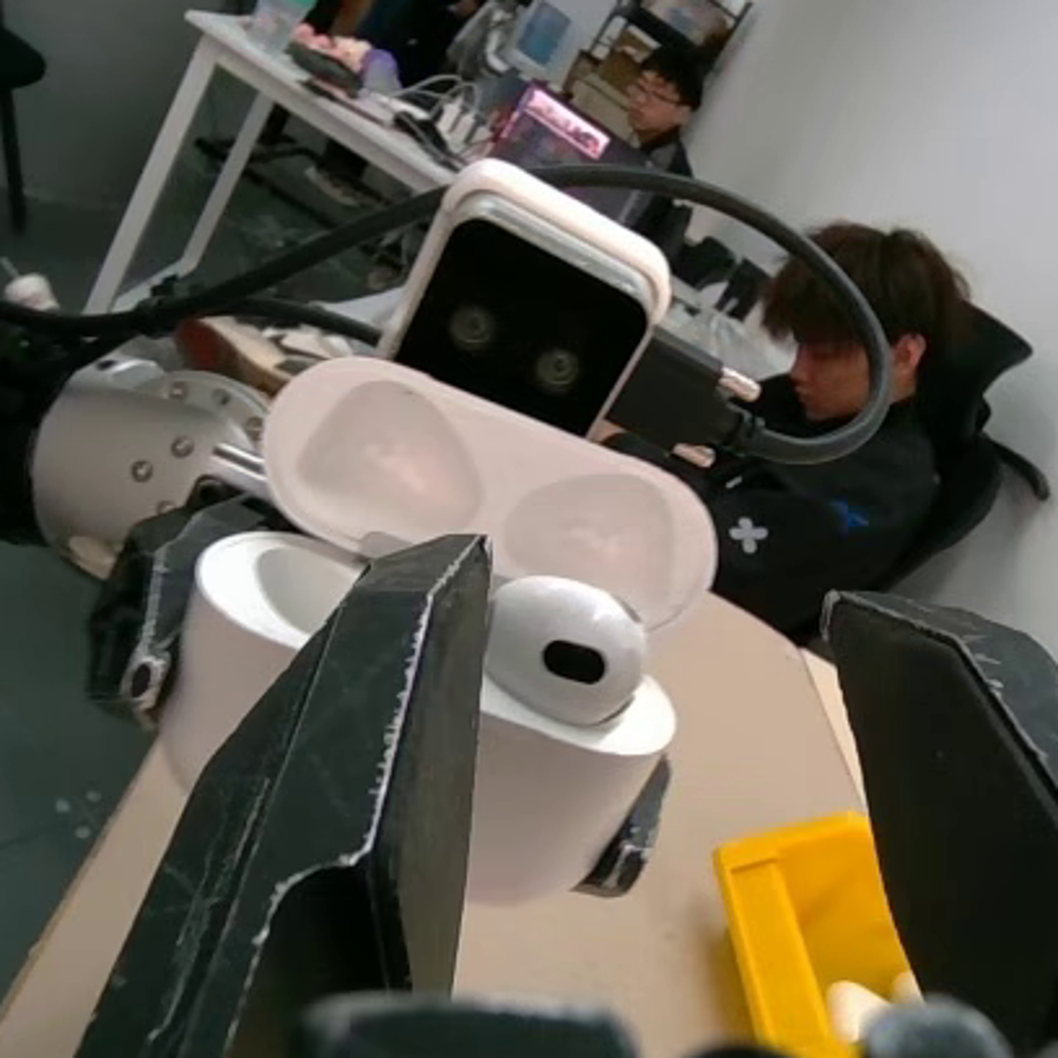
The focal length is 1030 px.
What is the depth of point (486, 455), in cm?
14.8
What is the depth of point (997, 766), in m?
0.069
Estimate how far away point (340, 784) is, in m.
0.061
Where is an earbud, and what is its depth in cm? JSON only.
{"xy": [566, 649], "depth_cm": 12.5}
